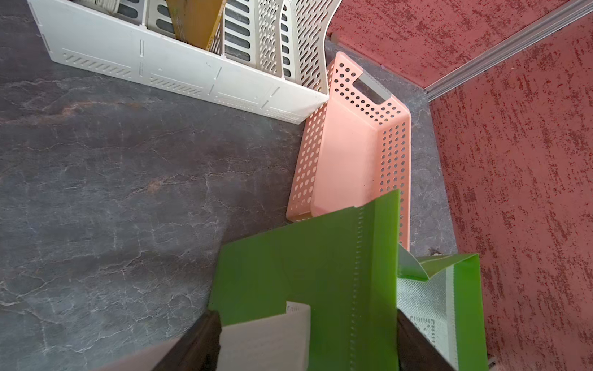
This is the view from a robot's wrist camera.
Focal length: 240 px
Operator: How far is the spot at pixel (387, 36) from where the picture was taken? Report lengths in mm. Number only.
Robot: 599
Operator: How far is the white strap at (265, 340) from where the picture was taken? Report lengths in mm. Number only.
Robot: 106
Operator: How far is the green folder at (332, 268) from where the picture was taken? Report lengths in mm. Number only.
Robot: 132
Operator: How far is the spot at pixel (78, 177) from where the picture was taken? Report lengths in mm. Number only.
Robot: 262
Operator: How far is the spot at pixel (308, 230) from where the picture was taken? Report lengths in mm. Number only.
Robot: 166
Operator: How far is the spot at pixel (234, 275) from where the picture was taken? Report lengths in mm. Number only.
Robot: 250
